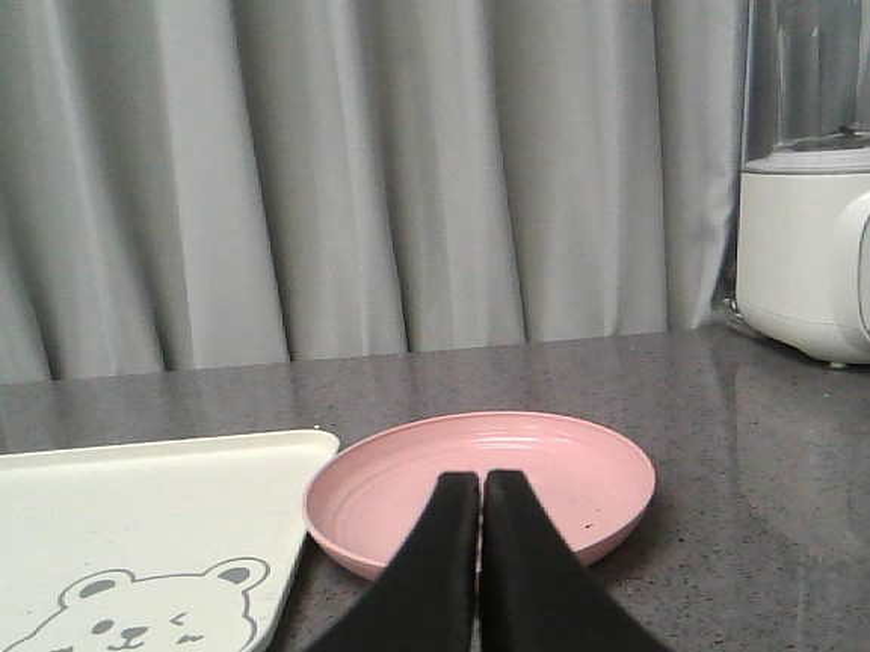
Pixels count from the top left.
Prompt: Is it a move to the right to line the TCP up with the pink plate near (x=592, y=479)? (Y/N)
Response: Y.

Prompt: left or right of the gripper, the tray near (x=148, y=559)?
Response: Left.

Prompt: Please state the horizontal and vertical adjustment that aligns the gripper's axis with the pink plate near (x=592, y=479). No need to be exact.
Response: 7 centimetres to the right / 17 centimetres down.

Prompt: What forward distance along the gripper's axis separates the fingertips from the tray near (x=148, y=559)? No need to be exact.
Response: 24 centimetres.

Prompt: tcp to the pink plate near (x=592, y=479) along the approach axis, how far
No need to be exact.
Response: 29 centimetres.

